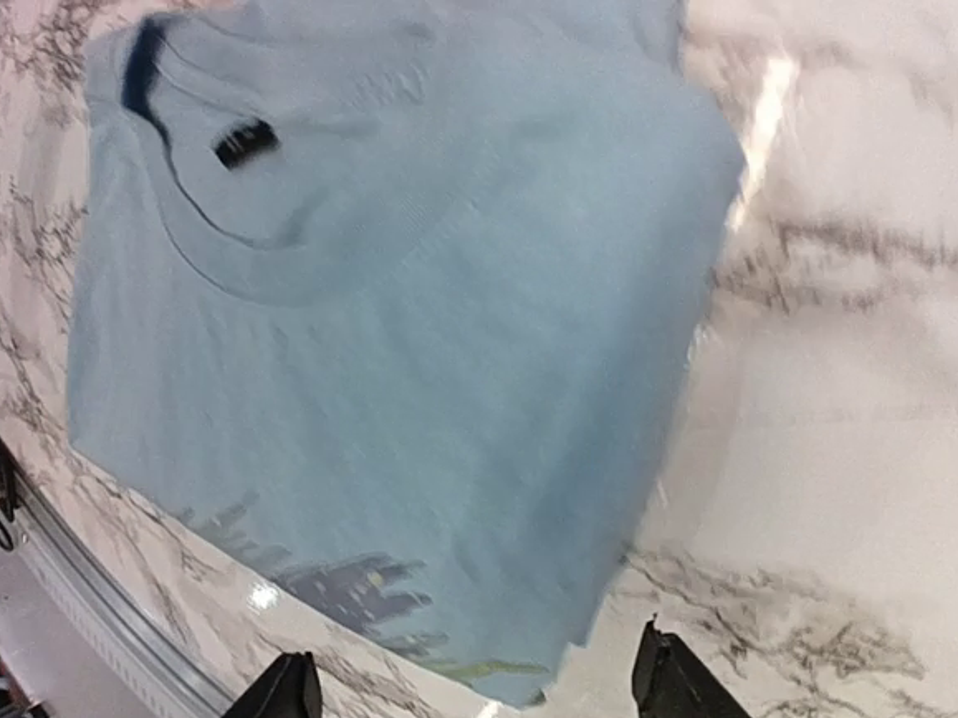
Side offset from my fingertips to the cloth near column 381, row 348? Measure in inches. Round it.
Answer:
1 inch left
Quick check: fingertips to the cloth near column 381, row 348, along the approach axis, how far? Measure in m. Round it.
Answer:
~0.11 meters
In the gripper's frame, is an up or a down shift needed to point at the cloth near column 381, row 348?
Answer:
up
